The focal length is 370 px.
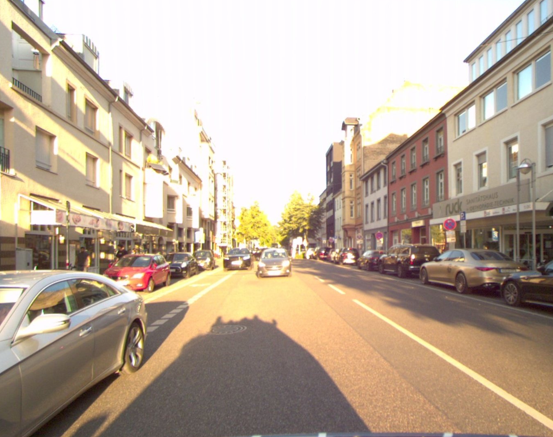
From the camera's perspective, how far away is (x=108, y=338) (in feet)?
13.6

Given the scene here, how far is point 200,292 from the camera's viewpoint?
1445 cm

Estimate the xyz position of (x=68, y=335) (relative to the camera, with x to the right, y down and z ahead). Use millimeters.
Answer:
(-1884, 1090, 3642)

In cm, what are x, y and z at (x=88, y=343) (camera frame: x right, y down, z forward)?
(-182, 124, 386)

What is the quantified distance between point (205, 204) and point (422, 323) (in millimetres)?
46386

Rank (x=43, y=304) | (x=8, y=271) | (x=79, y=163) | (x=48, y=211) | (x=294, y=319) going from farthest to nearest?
1. (x=79, y=163)
2. (x=48, y=211)
3. (x=8, y=271)
4. (x=294, y=319)
5. (x=43, y=304)

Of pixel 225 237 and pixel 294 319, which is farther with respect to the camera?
pixel 225 237

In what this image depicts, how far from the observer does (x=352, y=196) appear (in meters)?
47.6

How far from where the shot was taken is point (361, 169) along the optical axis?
1776 inches

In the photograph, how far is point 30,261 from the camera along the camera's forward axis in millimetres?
14518

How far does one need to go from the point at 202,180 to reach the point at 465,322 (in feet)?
148

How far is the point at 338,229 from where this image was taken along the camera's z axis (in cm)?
6072

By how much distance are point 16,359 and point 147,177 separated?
27617mm

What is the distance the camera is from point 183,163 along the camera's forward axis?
39878mm

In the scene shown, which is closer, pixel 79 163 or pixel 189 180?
pixel 79 163

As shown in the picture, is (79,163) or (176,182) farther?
(176,182)

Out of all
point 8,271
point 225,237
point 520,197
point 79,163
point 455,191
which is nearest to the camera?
point 520,197

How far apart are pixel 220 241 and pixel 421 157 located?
4353 centimetres

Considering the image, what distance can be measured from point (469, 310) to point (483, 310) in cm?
47

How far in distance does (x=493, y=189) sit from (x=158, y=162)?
27.1 m

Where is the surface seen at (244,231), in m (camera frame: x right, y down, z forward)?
(-4.28, 2.01, 55.97)

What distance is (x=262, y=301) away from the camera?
1117 centimetres

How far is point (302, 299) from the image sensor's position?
11173 millimetres
